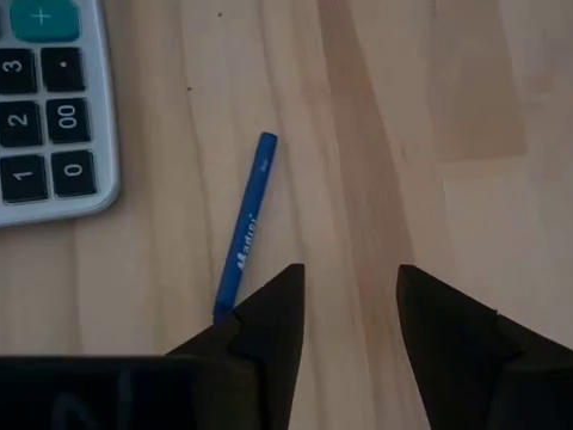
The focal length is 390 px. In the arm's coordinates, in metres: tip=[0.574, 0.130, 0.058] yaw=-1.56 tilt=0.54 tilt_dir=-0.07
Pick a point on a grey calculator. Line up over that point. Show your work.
Grey calculator: pixel (28, 133)
Going straight down, the gripper lands at: (340, 288)
Gap right in the image ≈ -0.122 m
Gap up in the image ≈ 0.059 m
Image right, in the arm's axes = (cos(yaw), sin(yaw)) = (cos(-1.56), sin(-1.56)) = (0.011, -1.000)
Image up, in the arm's axes = (-sin(yaw), cos(yaw)) = (1.000, 0.011)
Move = gap right * image right + gap up * image up = -0.122 * (0.011, -1.000) + 0.059 * (1.000, 0.011) = (0.058, 0.123) m
Target = tip + move = (0.574, 0.130) + (0.058, 0.123) = (0.632, 0.253) m
Length of the move = sqrt(0.058^2 + 0.123^2) = 0.136 m
Already lined up (within 0.02 m)? 0.136 >= 0.02, so no
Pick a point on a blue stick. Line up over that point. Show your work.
Blue stick: pixel (242, 238)
Going straight down, the gripper lands at: (340, 288)
Gap right in the image ≈ -0.042 m
Gap up in the image ≈ 0.021 m
Image right, in the arm's axes = (cos(yaw), sin(yaw)) = (cos(-1.56), sin(-1.56)) = (0.011, -1.000)
Image up, in the arm's axes = (-sin(yaw), cos(yaw)) = (1.000, 0.011)
Move = gap right * image right + gap up * image up = -0.042 * (0.011, -1.000) + 0.021 * (1.000, 0.011) = (0.021, 0.042) m
Target = tip + move = (0.574, 0.130) + (0.021, 0.042) = (0.595, 0.172) m
Length of the move = sqrt(0.021^2 + 0.042^2) = 0.047 m
Already lined up (within 0.02 m)? 0.047 >= 0.02, so no
